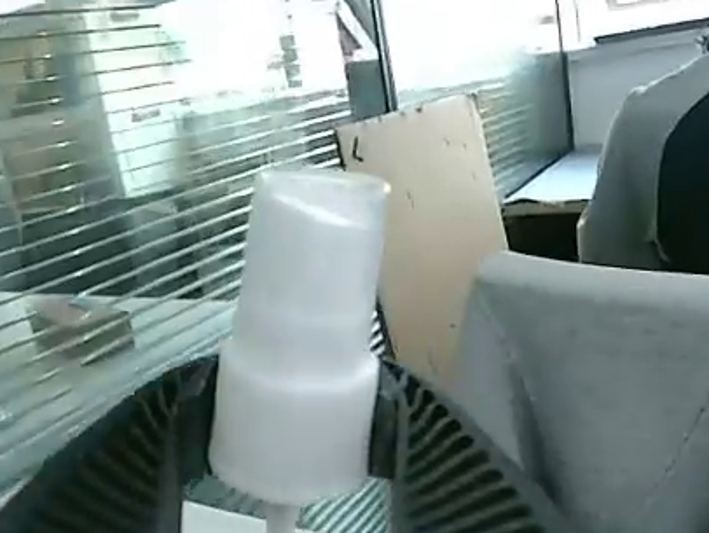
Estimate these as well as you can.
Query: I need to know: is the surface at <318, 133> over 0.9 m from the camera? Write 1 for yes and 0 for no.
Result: 1
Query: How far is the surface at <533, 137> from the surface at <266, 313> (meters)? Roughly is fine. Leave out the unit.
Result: 2.1
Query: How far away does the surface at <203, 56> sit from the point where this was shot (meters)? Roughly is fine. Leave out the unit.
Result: 1.1
